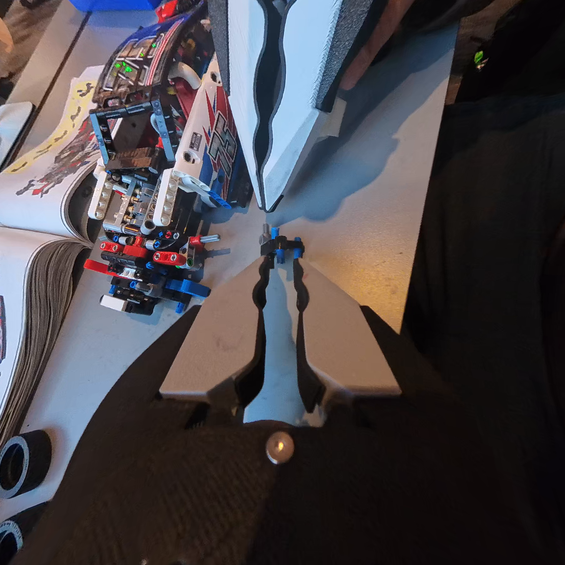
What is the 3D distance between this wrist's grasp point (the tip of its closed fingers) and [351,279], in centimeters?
4.5

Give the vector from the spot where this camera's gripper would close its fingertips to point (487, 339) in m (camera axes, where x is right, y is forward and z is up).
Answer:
(0.156, 0.027, -0.058)

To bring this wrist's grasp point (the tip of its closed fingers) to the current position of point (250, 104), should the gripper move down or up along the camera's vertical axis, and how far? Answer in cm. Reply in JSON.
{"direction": "up", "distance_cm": 8.2}

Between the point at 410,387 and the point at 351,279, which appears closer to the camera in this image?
the point at 410,387

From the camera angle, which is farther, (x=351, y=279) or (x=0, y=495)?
(x=0, y=495)

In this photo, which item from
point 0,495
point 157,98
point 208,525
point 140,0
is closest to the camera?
point 208,525

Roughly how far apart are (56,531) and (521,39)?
923 millimetres

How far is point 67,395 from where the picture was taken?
0.202 m

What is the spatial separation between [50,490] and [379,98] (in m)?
0.381

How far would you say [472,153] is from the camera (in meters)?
0.220

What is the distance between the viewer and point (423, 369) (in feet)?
0.230

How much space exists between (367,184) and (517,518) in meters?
0.229

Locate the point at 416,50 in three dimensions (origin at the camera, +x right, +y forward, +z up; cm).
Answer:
(9.5, 16.8, 16.4)

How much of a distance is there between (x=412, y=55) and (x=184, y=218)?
0.202m

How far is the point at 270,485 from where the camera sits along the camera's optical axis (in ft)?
0.146

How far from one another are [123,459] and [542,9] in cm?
88.8

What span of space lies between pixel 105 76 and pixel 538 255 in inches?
13.62

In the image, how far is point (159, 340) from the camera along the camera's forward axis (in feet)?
0.260

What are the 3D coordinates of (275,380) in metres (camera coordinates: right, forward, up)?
(-0.004, 0.144, -0.059)

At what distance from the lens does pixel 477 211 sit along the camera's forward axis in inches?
8.10

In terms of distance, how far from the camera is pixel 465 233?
0.206m

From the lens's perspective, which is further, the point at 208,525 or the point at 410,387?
the point at 410,387

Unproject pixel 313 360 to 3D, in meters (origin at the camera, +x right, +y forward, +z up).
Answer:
(0.010, 0.073, -0.024)

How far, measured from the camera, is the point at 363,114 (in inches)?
6.68

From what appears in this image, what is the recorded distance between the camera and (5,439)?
20.3 cm

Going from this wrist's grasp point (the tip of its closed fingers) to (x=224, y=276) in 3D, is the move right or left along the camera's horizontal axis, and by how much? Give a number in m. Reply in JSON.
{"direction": "left", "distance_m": 0.043}

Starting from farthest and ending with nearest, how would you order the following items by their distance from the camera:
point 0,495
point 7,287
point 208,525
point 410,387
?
1. point 7,287
2. point 0,495
3. point 410,387
4. point 208,525
